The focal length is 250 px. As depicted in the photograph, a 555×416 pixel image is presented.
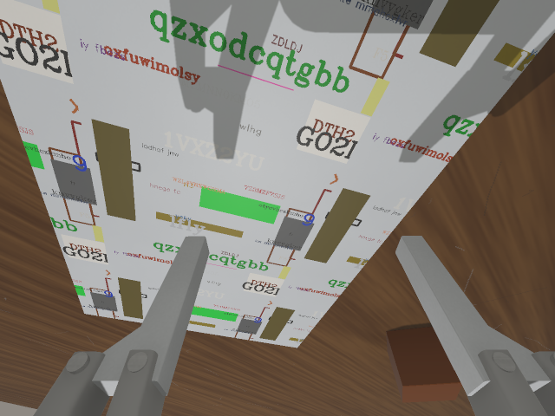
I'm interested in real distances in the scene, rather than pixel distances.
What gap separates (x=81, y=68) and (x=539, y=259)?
28.6 cm

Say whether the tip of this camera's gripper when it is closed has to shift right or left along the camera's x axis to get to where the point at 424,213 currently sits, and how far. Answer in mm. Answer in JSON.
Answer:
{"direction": "right", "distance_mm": 77}

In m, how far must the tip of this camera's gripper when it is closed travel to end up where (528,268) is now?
0.18

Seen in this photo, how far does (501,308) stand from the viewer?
0.21m

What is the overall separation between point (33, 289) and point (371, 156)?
28.3cm

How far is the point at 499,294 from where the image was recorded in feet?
0.66

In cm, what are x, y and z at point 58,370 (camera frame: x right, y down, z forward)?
(-28.7, 21.3, 33.2)

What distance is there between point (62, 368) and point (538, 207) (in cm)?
51.1

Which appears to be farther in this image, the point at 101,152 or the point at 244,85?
the point at 101,152

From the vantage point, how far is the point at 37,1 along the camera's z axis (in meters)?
0.09

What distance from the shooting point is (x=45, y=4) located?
0.09 metres

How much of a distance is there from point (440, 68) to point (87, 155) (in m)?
0.17

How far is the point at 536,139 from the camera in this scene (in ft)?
0.40

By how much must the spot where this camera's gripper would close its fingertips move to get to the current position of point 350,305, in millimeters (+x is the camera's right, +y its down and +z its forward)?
(52, 67, 109)

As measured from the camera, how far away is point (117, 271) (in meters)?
0.19

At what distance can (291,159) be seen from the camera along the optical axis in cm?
13.0

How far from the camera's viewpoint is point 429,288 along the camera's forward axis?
0.276 ft

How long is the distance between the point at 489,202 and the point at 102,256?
0.833 ft

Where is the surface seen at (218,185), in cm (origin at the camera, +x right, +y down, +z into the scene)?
(-3.3, -1.3, 14.2)

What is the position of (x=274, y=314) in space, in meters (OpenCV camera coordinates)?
(-0.003, 0.095, 0.227)

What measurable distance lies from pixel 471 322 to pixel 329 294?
138 mm

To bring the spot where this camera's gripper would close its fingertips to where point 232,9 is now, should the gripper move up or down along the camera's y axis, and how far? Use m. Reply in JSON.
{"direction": "up", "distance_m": 0.088}

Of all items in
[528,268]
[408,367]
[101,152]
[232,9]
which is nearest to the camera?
[232,9]

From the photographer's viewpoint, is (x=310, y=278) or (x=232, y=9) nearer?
(x=232, y=9)

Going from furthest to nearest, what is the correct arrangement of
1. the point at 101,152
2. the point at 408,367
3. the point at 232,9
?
the point at 408,367, the point at 101,152, the point at 232,9

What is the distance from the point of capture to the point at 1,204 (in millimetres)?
155

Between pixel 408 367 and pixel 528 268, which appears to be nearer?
pixel 528 268
